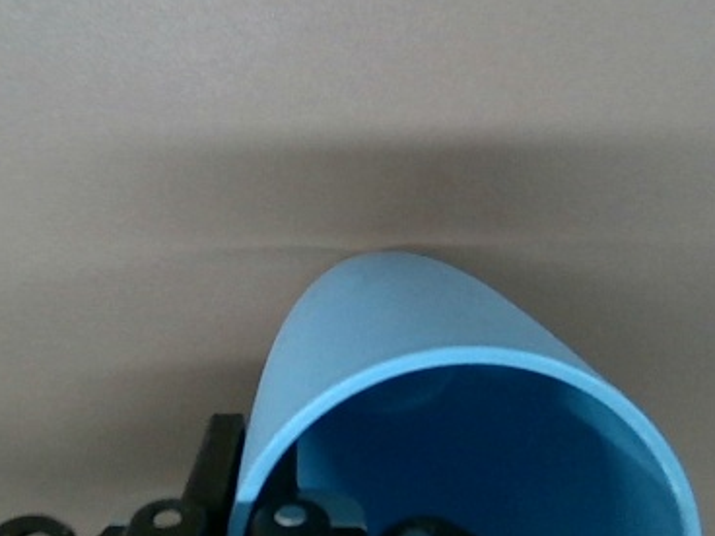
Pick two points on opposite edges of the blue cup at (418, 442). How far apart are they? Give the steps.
Real size ≈ 6.9 cm
Opposite edges: (247, 442), (665, 442)
Size in the image = 665 - 247 = 418 px
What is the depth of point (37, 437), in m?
0.240
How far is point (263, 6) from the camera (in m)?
0.214
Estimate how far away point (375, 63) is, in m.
0.215
